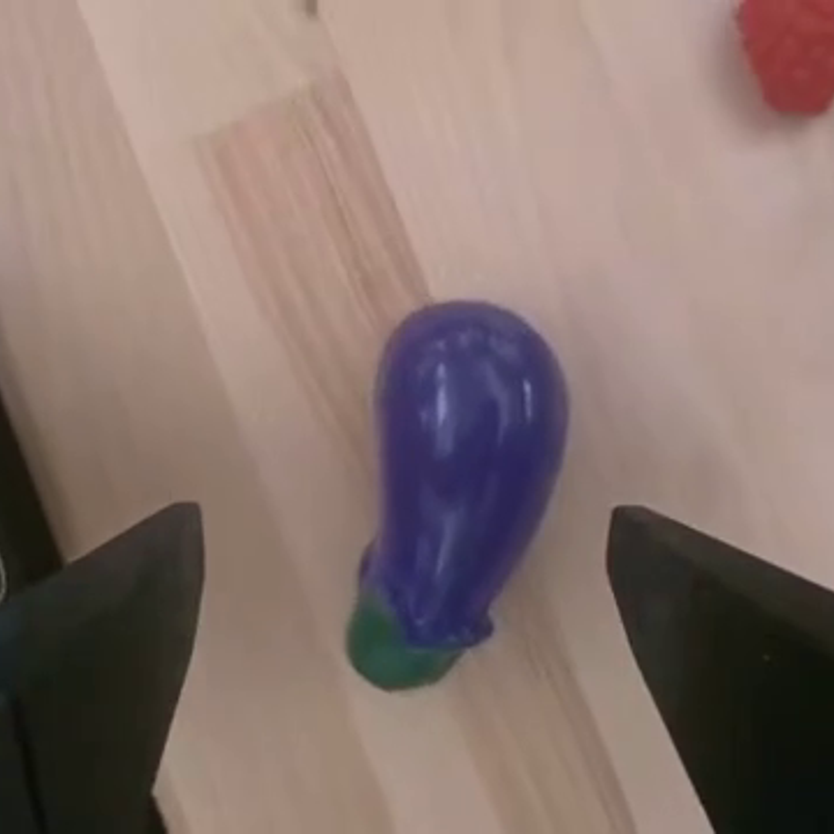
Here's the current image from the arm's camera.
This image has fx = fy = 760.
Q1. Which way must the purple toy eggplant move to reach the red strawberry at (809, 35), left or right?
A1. right

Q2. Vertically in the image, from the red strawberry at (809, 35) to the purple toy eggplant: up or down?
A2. down

